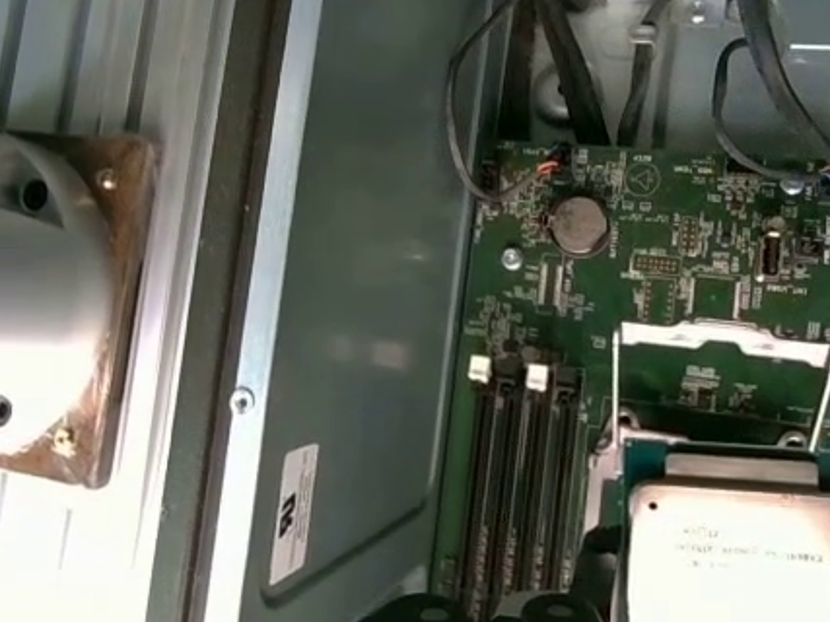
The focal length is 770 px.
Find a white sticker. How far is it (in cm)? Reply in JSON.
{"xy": [298, 508], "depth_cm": 17.3}
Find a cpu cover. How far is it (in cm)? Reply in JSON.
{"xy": [726, 329], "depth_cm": 26.0}
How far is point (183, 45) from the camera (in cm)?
34.2
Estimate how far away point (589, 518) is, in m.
0.264
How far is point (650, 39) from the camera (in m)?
0.287
